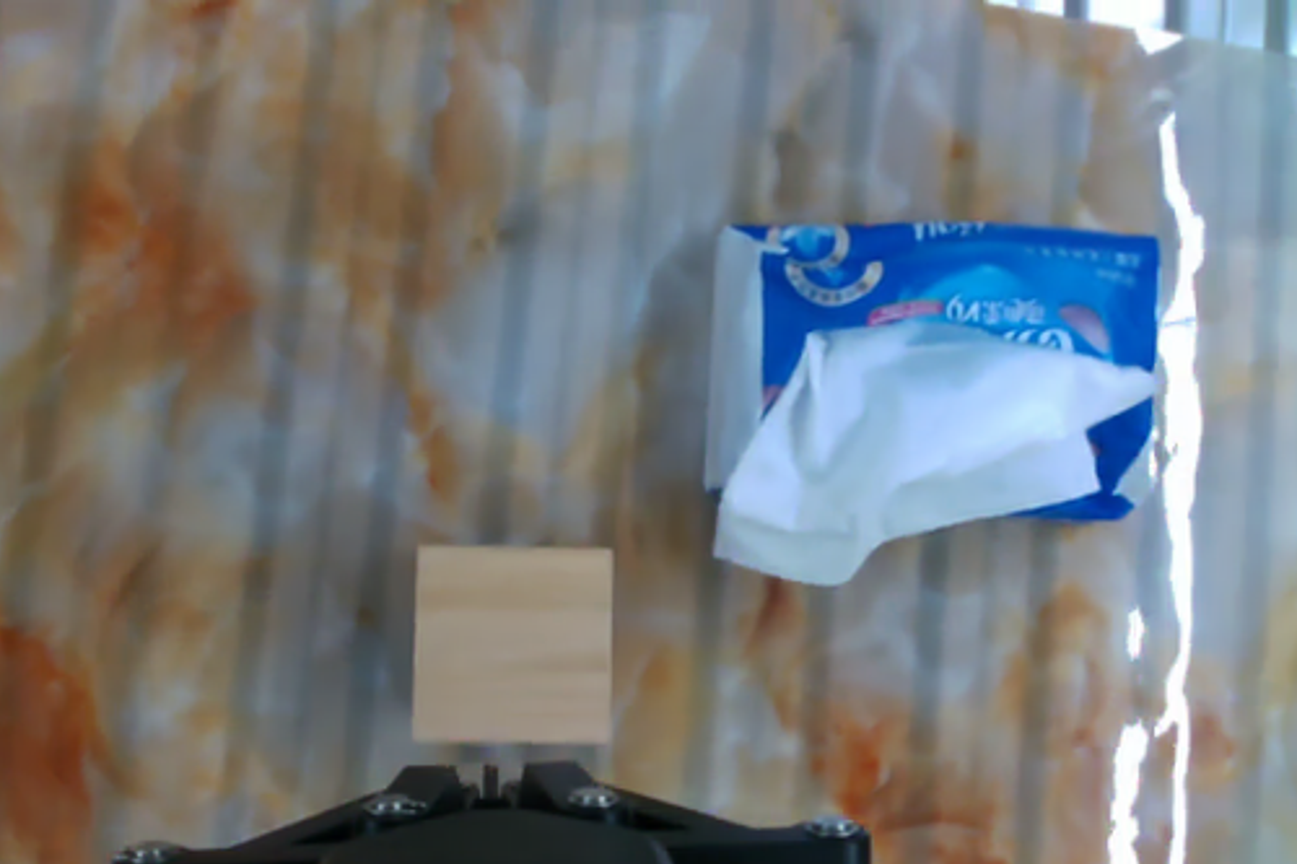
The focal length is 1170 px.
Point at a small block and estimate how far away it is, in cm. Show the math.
Position in the image: (509, 600)
Opposite edges: (417, 643), (611, 646)
Size in the image = sqrt((611 - 417)^2 + (646 - 643)^2) = 194 px
Physical size: about 6.0 cm
Depth = focal length * physical size / size in the image = 1170 * 6.0 / 194 = 36.2 cm
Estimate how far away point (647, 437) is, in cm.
42.4
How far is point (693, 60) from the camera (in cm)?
43.6
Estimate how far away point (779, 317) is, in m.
0.385
